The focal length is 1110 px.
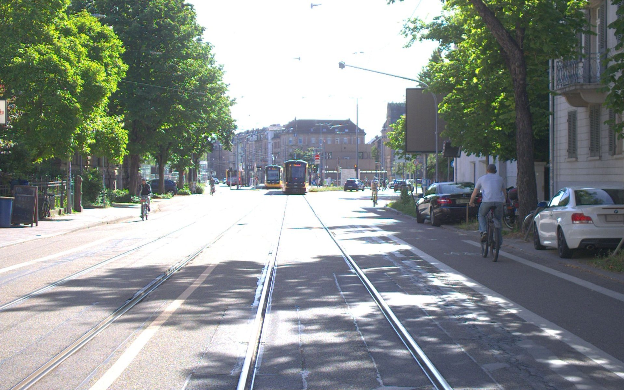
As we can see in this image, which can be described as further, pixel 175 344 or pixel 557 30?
pixel 557 30

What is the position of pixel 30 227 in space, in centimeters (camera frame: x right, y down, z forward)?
(-910, 118, 3624)

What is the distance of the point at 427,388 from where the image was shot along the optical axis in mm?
8137

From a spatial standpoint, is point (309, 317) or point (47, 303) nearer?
point (309, 317)

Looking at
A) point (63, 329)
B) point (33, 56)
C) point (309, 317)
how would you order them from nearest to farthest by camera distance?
point (63, 329) → point (309, 317) → point (33, 56)

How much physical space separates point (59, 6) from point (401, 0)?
799 inches

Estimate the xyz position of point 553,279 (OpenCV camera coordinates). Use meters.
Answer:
(3.77, 1.36, 17.19)

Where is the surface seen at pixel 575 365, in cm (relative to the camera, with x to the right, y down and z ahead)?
(216, 141, 908)

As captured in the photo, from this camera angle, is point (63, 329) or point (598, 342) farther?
point (63, 329)

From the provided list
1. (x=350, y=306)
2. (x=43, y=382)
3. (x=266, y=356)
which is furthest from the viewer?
(x=350, y=306)

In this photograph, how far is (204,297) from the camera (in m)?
14.2

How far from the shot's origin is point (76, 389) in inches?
315

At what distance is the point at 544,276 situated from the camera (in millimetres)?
17791

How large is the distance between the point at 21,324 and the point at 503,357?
5.05 metres

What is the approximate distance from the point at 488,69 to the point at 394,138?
99.7 feet

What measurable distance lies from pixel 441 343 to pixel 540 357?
1145 millimetres

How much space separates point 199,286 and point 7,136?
26892mm

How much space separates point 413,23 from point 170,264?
27.4 meters

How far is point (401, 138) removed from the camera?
6048 centimetres

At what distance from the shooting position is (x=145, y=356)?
9.61 m

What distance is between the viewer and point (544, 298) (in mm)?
14549

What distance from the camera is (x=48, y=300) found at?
13.9 meters

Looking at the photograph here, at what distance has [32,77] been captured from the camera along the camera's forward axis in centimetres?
4087
